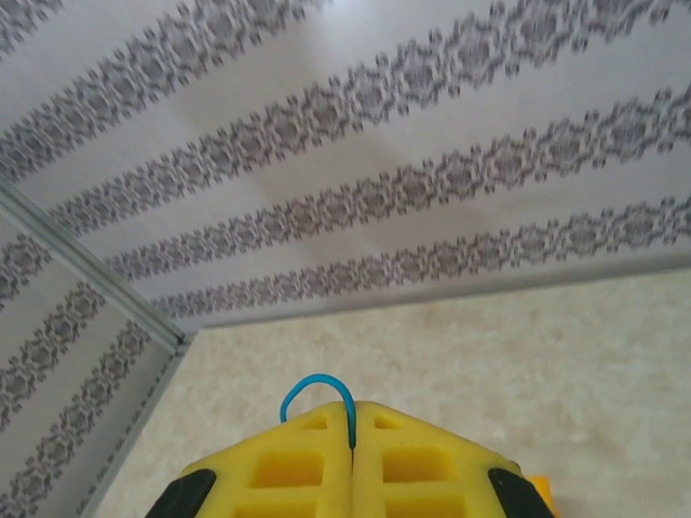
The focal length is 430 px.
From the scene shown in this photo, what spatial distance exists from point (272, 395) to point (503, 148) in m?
0.51

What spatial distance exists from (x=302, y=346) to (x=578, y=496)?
1.527 ft

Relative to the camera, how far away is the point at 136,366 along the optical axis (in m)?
0.93

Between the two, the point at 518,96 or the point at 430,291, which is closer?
the point at 518,96

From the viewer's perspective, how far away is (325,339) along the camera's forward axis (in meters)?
0.74

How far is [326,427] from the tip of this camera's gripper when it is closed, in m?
0.02

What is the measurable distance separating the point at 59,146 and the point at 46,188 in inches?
4.93

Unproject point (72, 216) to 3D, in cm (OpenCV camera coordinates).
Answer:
(-51.0, -8.8, 78.7)

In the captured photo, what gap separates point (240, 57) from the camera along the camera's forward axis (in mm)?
487

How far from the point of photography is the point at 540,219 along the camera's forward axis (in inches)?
21.10

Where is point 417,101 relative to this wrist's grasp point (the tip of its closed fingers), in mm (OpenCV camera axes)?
(79, -215, 376)

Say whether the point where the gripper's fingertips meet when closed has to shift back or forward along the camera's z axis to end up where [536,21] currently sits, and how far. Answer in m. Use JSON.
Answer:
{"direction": "forward", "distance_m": 0.293}

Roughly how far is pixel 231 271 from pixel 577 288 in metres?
0.57

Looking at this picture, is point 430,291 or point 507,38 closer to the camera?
point 507,38

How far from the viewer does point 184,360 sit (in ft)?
2.96

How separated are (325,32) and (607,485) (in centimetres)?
53.4

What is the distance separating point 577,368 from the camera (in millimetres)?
496

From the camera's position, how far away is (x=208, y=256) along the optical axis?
77.2cm

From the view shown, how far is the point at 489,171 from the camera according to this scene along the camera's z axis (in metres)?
0.51

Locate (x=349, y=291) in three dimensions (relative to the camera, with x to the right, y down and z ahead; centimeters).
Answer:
(0.6, 4.9, 73.8)

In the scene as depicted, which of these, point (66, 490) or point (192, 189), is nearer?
point (192, 189)

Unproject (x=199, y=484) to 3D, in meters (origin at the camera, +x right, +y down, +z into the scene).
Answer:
(-0.021, 0.031, 0.060)

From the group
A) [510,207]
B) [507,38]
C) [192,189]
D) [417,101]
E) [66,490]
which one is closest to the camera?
[507,38]

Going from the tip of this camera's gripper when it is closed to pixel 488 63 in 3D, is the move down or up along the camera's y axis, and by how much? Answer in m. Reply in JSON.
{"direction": "up", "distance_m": 0.236}

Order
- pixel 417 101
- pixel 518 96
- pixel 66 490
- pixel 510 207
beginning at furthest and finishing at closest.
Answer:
1. pixel 66 490
2. pixel 510 207
3. pixel 417 101
4. pixel 518 96

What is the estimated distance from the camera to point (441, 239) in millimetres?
602

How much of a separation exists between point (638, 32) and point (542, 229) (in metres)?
0.24
